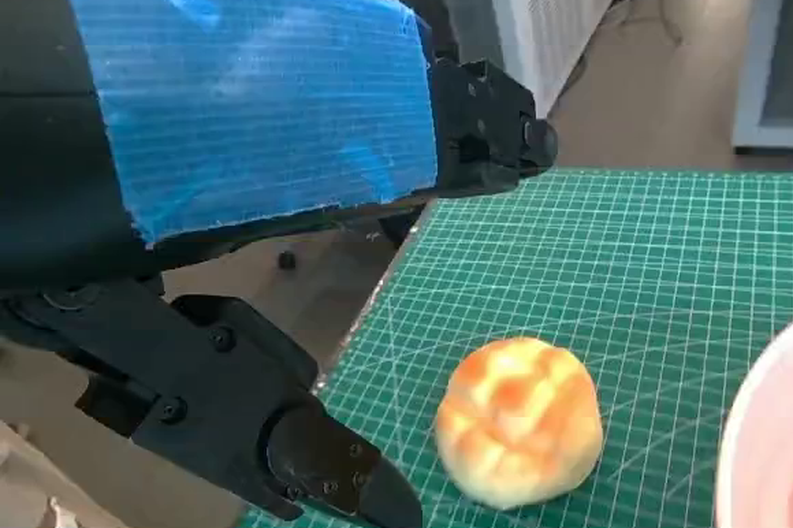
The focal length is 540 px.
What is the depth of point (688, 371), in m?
0.27
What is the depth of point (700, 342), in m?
0.28
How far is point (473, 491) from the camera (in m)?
0.23
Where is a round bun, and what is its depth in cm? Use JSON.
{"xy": [517, 423], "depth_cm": 22.6}
